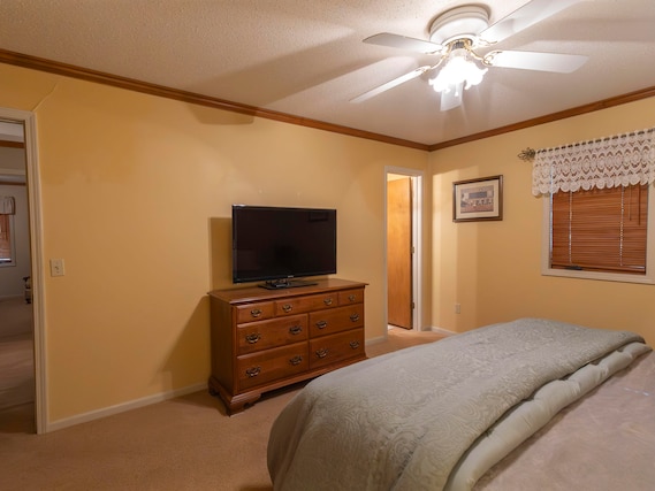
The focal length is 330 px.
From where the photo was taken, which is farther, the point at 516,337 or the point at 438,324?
the point at 438,324

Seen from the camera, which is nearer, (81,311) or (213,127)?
(81,311)

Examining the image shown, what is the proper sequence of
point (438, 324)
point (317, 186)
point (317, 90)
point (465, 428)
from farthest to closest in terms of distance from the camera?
point (438, 324), point (317, 186), point (317, 90), point (465, 428)

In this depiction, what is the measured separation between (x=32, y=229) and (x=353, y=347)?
8.48 ft

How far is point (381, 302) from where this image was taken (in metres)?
3.99

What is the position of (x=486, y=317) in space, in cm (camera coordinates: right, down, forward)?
(180, 82, 387)

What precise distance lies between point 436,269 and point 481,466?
11.8ft

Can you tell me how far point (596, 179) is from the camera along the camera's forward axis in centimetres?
302

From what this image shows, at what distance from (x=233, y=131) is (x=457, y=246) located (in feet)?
9.53

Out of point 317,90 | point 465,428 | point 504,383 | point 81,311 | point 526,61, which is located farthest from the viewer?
point 317,90

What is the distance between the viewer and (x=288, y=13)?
1734 millimetres

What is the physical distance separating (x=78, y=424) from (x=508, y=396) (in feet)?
8.74

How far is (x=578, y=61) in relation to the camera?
1.67m

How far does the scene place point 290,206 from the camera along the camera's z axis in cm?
324

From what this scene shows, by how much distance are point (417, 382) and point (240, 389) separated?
5.08ft

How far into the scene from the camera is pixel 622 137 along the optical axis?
2872 millimetres

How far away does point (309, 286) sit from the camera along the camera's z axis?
2882mm

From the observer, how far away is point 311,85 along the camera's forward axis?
8.44 ft

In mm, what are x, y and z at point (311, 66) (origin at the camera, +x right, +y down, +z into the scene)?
(-113, -1224, 2269)

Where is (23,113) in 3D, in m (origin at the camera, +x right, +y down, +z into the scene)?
(-1.95, -0.85, 2.05)

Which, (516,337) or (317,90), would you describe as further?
(317,90)

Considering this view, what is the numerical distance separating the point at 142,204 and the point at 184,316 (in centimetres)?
95

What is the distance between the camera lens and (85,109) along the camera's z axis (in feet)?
7.37
